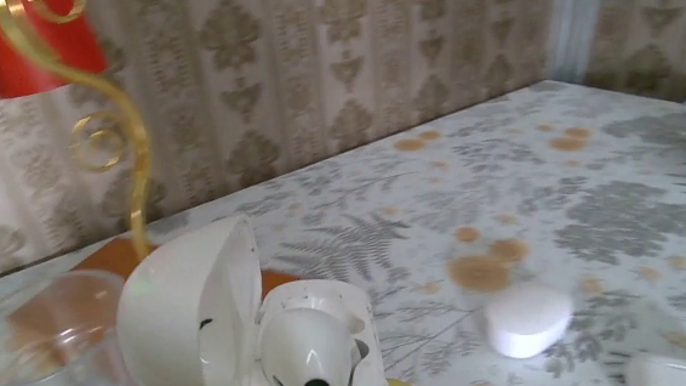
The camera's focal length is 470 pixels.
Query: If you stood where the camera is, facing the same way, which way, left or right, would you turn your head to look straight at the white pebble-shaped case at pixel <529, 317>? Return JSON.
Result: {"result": "right"}
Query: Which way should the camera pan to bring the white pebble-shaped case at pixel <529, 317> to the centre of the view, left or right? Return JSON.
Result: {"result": "right"}
